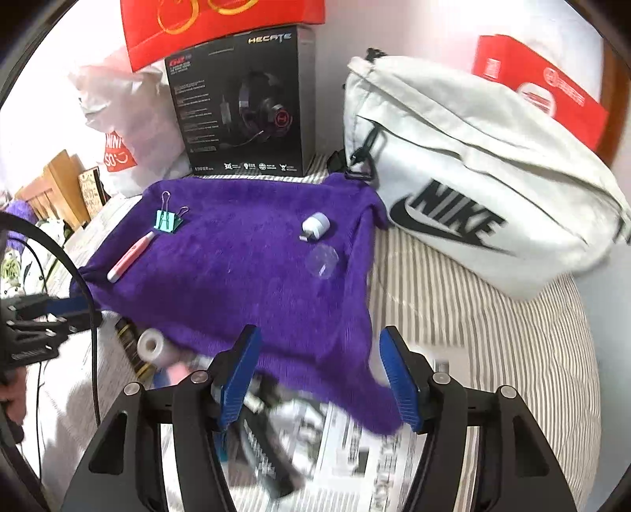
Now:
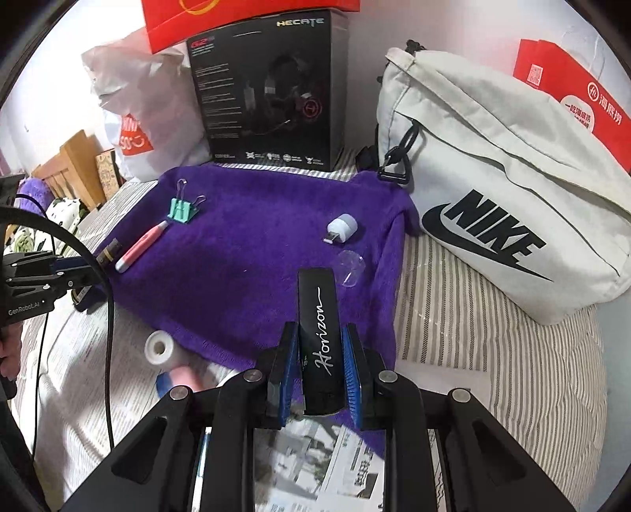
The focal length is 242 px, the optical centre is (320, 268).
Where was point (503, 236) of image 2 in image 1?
[465, 219]
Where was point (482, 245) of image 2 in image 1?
[447, 230]
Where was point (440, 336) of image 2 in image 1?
[415, 316]
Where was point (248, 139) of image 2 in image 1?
[225, 151]
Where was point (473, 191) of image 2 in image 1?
[432, 181]
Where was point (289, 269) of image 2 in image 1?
[269, 267]
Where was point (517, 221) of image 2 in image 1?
[476, 203]
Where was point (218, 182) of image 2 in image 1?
[199, 193]
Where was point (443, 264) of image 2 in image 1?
[413, 251]
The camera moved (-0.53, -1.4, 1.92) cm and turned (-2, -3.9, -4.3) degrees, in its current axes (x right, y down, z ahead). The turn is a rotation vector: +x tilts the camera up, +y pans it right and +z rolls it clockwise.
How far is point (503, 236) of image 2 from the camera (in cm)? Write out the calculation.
Match in image 1: (465, 219)
Lens distortion: too large to triangulate
Depth ≈ 16.4 cm
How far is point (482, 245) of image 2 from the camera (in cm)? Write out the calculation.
Match in image 1: (447, 230)
Lens distortion: too large to triangulate
Depth ≈ 18.7 cm
